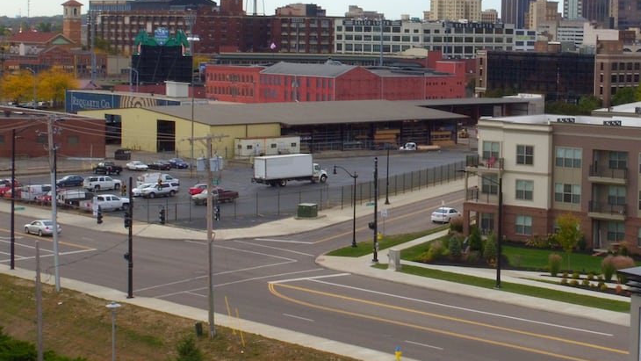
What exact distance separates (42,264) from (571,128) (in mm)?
29388

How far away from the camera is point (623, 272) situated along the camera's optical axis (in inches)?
1104

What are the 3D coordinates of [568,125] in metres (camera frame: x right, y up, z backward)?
(14.15, 3.14, -65.11)

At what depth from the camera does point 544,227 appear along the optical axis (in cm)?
6534

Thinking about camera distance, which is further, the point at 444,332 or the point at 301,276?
the point at 301,276

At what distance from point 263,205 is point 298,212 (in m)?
6.72

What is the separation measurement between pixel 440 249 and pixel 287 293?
1327 centimetres

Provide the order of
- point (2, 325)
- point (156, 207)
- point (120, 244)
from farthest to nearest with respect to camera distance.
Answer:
point (156, 207), point (120, 244), point (2, 325)

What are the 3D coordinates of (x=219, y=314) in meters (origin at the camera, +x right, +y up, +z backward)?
(-4.03, -5.44, -47.79)

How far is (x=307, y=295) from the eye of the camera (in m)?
50.8

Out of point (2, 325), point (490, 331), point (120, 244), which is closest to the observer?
point (490, 331)

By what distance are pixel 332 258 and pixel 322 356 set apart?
19.8 meters

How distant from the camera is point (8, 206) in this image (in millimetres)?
78010

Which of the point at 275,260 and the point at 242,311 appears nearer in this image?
the point at 242,311

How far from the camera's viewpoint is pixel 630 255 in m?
61.0

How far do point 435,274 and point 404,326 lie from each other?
11.5 metres

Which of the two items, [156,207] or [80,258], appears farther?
[156,207]

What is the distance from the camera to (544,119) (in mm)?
67919

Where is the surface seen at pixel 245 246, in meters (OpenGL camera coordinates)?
(-4.04, -3.58, -64.03)

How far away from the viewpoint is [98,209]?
7300cm

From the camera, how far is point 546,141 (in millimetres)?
65374

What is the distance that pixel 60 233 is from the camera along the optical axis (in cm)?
6807

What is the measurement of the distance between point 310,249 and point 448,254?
7.72 metres
